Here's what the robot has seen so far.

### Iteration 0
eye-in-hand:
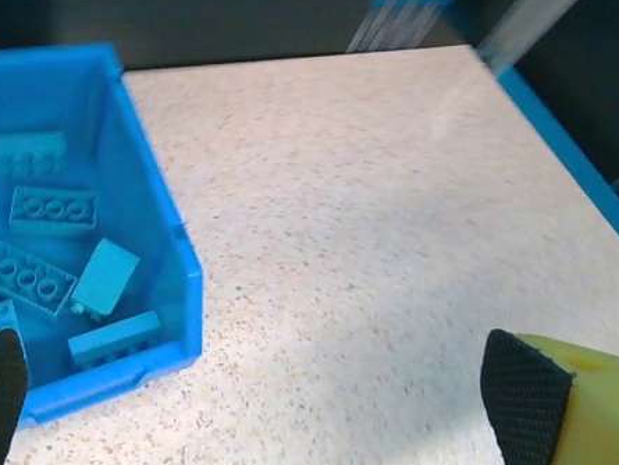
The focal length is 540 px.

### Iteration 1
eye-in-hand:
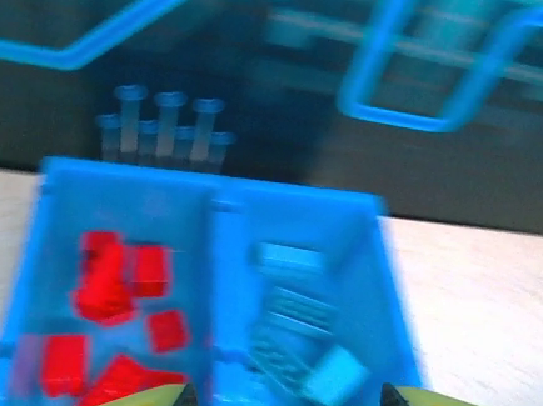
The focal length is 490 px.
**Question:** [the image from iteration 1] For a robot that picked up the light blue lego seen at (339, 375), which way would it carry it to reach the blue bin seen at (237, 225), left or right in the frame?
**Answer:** left

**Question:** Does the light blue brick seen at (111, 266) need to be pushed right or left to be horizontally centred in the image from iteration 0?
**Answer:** right

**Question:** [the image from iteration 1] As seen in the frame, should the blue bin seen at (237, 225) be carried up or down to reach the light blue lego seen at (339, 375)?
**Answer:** down

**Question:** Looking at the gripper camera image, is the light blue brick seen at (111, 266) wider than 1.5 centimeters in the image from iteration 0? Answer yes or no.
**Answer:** Yes.

